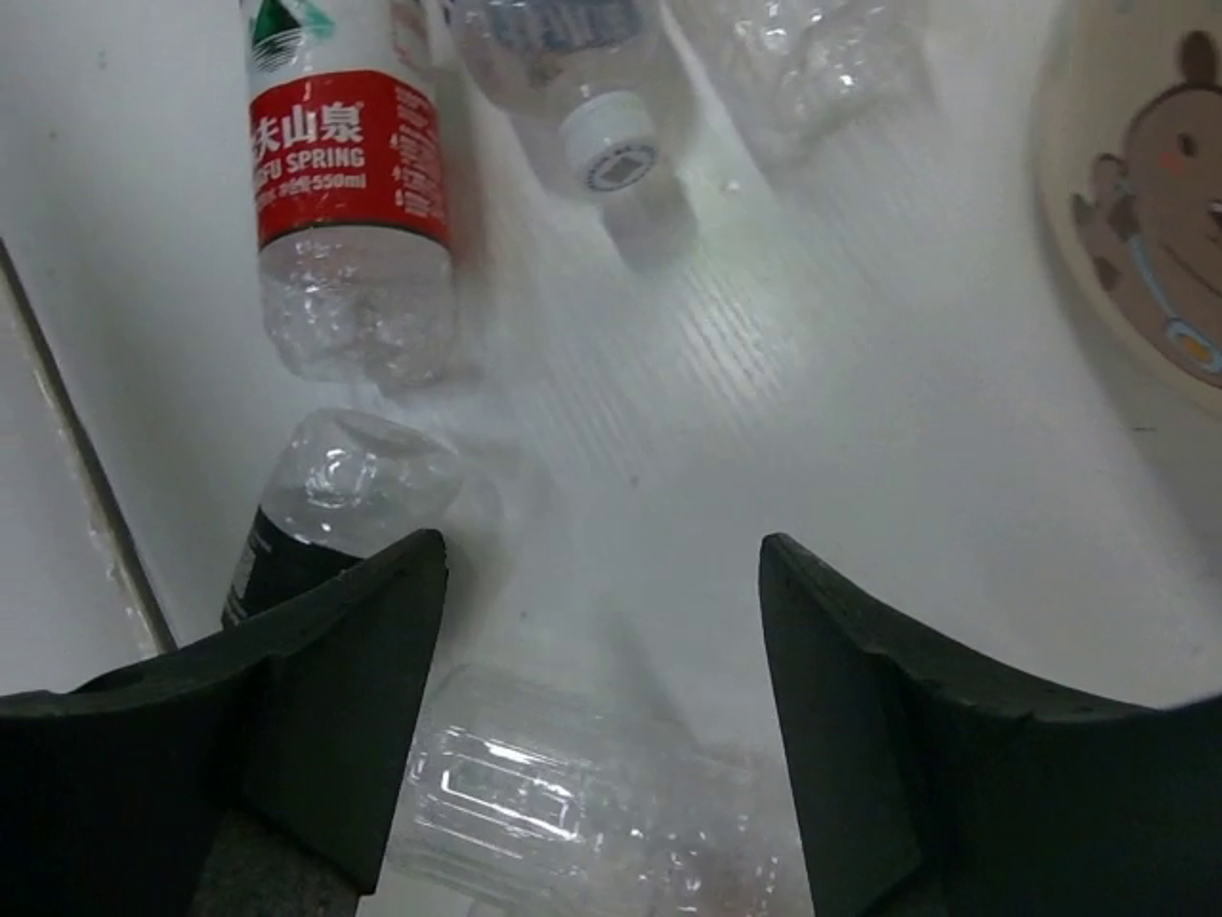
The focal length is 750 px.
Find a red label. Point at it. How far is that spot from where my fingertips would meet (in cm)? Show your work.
Where the fingertips would meet: pixel (598, 549), depth ≈ 14.9 cm
Red label: pixel (346, 144), depth ≈ 23.0 cm
Ahead = object depth - fingertip depth = 23.0 - 14.9 = 8.1 cm
Right of the fingertips ≈ -8.1 cm
Down from the fingertips ≈ -11.5 cm
Straight-line distance = sqrt(ahead^2 + right^2 + down^2) = sqrt(8.1^2 + (-8.1)^2 + (-11.5)^2) = 16.2 cm
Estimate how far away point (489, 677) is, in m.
0.270
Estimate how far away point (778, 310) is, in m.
0.255
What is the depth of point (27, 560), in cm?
31.5
